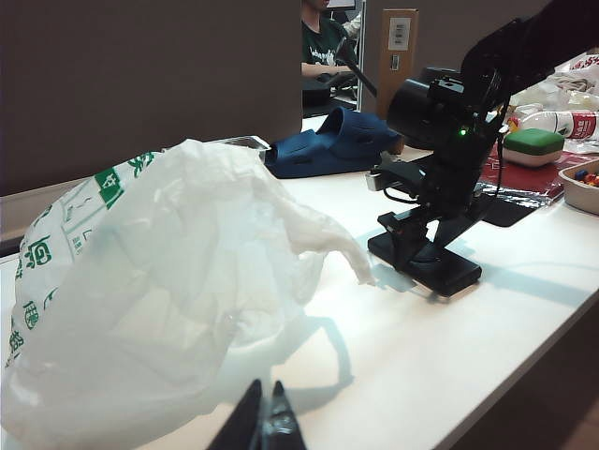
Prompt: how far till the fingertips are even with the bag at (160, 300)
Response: 183 millimetres

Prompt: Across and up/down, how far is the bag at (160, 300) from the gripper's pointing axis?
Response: left by 101 millimetres; down by 121 millimetres

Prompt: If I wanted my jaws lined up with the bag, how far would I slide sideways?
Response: left by 101 millimetres

